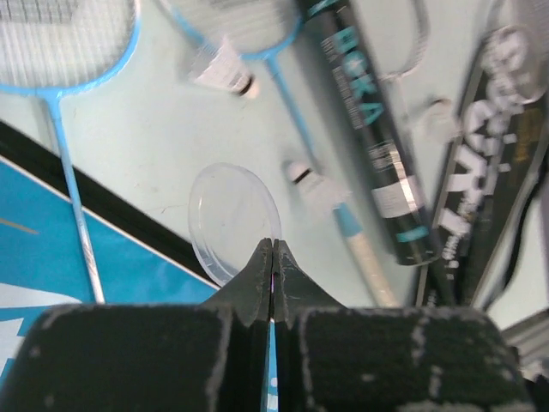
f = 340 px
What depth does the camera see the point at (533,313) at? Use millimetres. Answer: Roughly 668mm.
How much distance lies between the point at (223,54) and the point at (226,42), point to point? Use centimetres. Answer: Roughly 1.7cm.
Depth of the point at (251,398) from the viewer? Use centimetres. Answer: Roughly 6.7cm.
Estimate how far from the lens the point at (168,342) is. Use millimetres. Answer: Roughly 32mm.
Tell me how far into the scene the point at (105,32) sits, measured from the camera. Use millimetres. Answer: Roughly 333mm.
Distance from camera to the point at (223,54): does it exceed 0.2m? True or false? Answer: True.
